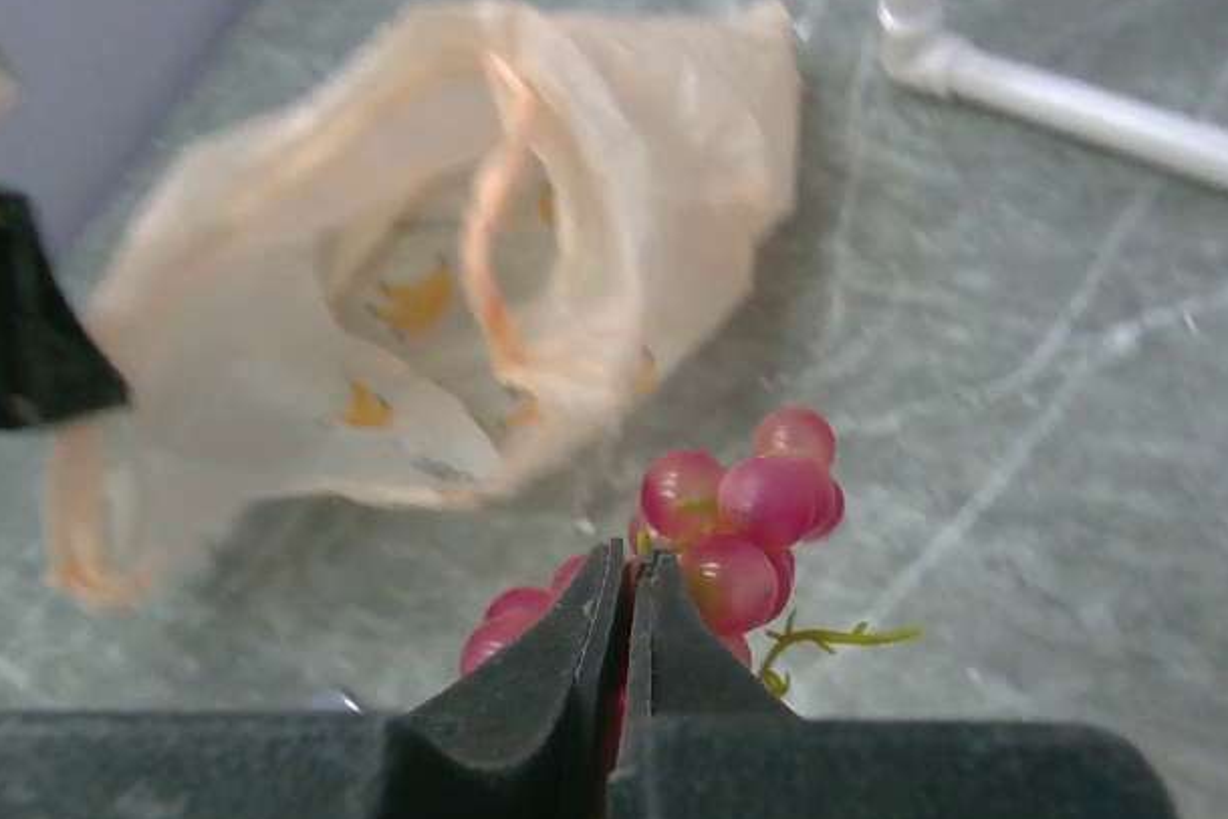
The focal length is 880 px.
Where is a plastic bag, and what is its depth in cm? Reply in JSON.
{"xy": [422, 275], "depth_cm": 53.7}
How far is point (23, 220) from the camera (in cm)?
35.7
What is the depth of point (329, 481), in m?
0.430
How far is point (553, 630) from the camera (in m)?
0.102
